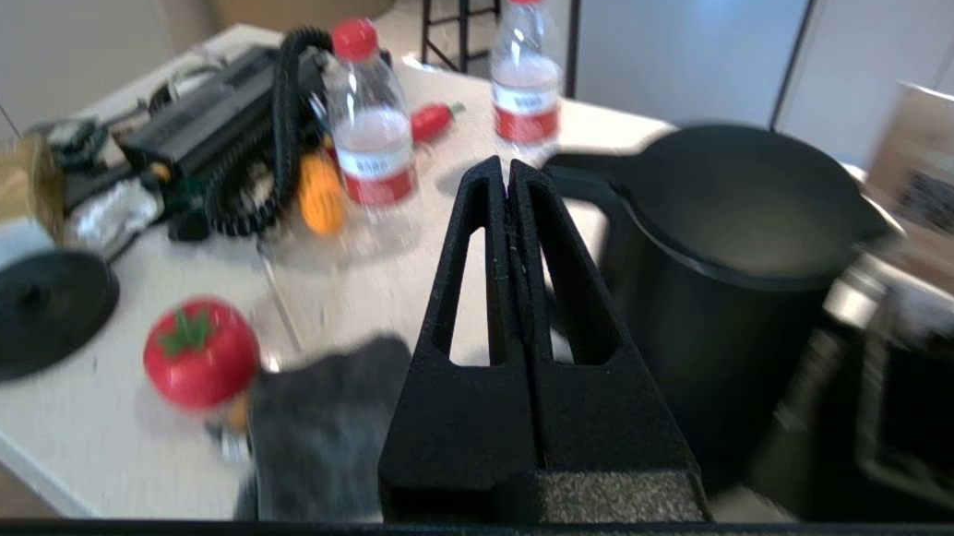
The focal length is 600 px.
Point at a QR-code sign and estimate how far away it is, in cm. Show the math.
Position in the image: (938, 205)
Endpoints: (929, 227), (946, 181)
Size in the image = √((946 − 929)² + (227 − 181)²) = 49 px
Actual size ≈ 3.8 cm
Distance from the camera = focal length × actual size / size in the image = 600 × 3.8 / 49 = 46.5 cm
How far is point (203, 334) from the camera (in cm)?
40.7
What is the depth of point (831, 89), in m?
1.712
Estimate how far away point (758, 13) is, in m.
1.666
